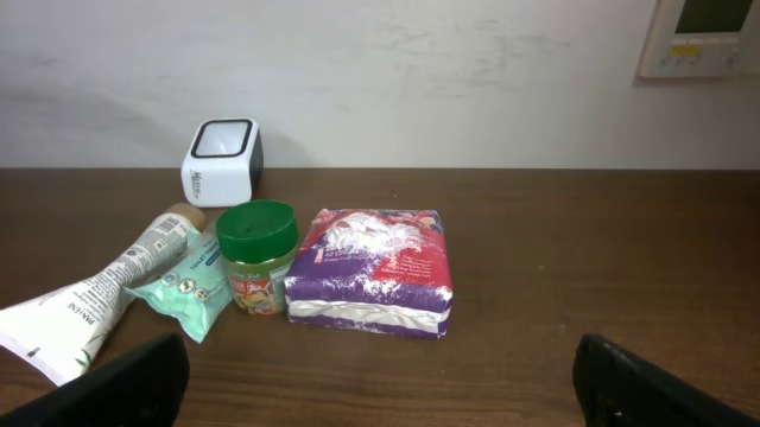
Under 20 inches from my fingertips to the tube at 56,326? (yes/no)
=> yes
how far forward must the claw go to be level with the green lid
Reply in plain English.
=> Something like 8.0 inches.
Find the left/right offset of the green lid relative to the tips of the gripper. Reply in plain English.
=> Something like 3.8 inches left.
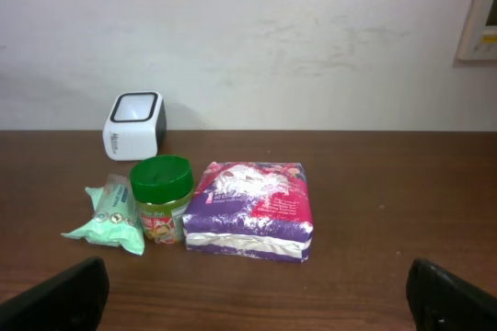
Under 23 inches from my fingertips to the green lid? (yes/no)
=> yes
